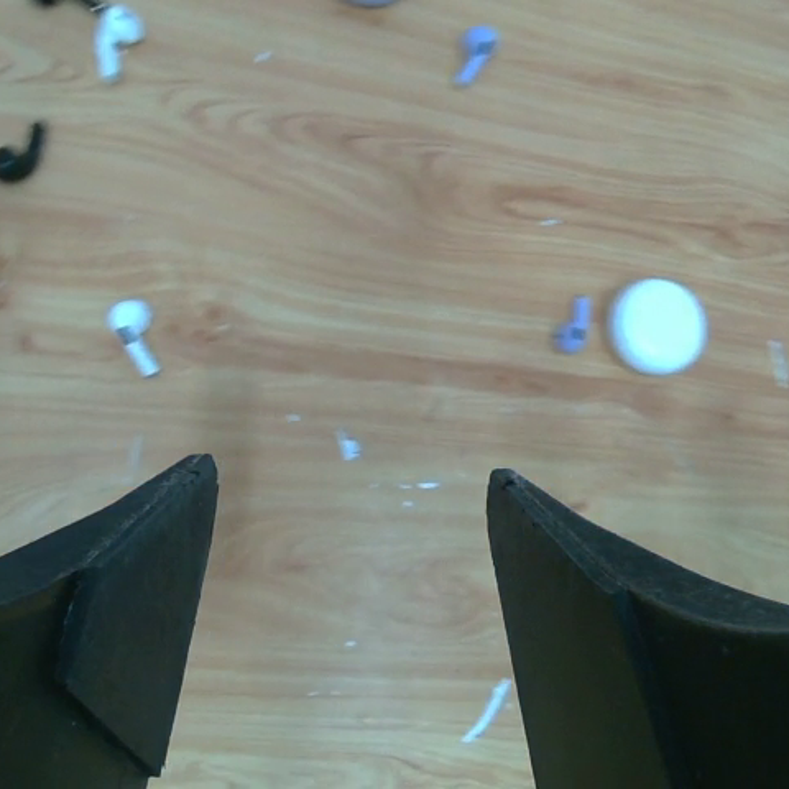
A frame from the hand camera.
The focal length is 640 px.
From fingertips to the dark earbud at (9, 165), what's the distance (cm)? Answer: 22.0
